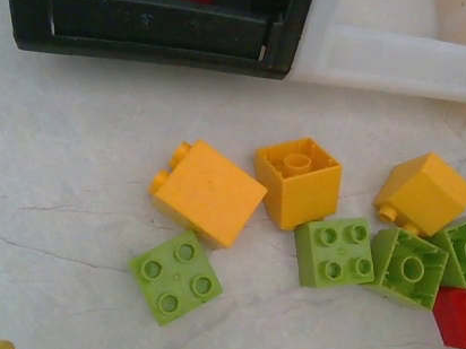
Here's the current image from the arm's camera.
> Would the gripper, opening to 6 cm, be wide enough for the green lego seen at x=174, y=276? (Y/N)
Y
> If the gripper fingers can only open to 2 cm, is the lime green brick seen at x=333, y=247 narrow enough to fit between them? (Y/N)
N
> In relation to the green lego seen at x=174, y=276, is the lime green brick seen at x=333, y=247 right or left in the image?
right
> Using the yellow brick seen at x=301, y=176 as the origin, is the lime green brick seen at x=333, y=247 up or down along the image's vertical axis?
down
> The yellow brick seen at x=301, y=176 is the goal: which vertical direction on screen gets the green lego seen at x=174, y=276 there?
up
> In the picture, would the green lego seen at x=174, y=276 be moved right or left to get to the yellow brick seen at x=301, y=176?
right
